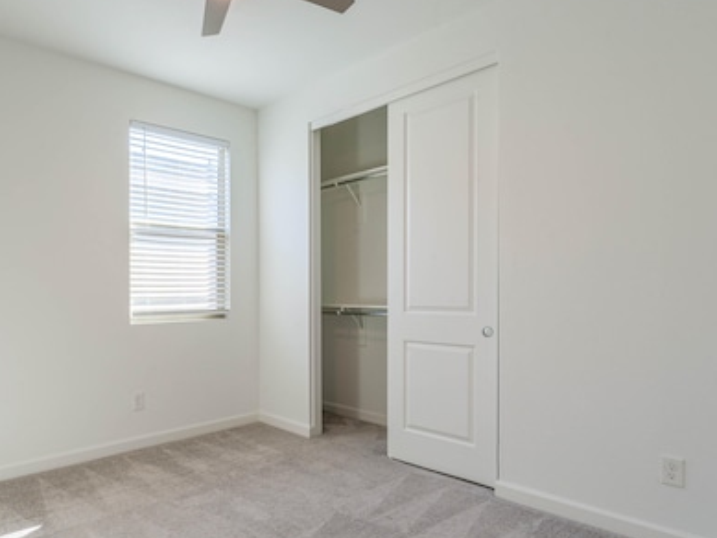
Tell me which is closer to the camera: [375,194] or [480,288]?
[480,288]

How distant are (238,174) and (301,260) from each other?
919mm

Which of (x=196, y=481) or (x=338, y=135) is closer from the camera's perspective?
(x=196, y=481)

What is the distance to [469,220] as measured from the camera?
319cm

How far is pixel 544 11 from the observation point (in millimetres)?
2791

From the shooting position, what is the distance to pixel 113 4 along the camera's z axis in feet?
8.59

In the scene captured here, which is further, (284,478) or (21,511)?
(284,478)

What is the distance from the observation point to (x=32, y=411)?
9.89 ft

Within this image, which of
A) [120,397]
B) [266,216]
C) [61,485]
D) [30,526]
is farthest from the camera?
[266,216]

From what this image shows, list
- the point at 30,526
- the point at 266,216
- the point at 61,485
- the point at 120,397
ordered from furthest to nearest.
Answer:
1. the point at 266,216
2. the point at 120,397
3. the point at 61,485
4. the point at 30,526

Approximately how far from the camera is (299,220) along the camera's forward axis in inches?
160

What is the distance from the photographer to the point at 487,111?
121 inches

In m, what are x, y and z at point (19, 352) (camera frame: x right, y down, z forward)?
(-2.02, 0.50, 2.95)

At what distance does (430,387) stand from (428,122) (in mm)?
1602

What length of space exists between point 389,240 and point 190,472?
6.22ft

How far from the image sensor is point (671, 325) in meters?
2.49

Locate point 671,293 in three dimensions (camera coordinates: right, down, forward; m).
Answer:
(1.28, 0.10, 2.48)

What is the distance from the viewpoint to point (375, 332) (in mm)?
4617

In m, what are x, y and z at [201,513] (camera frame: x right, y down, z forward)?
(-0.78, 1.20, 2.60)

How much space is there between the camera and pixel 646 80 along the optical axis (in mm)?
2525

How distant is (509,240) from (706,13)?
3.99 ft

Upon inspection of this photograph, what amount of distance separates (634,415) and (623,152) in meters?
1.15

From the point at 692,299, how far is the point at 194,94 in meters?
3.34
